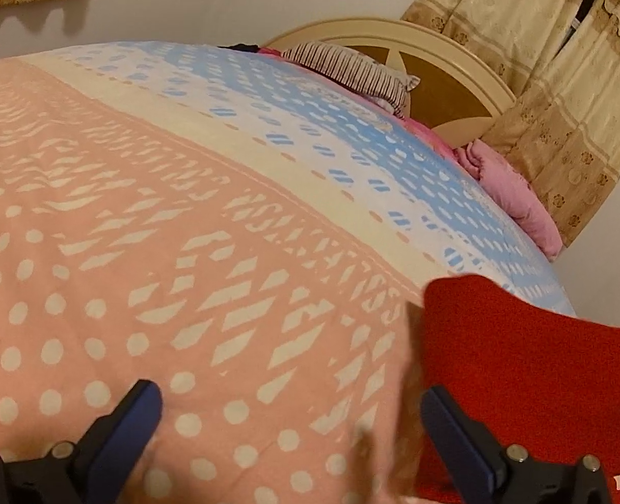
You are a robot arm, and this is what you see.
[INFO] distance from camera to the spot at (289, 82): 0.75 m
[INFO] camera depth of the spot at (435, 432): 0.09 m
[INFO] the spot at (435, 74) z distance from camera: 1.39 m
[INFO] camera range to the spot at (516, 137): 1.35 m
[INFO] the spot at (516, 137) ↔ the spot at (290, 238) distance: 1.73 m
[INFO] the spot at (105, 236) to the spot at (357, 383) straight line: 0.15 m
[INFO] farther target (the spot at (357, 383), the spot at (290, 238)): the spot at (290, 238)
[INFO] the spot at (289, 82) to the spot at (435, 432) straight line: 0.84 m
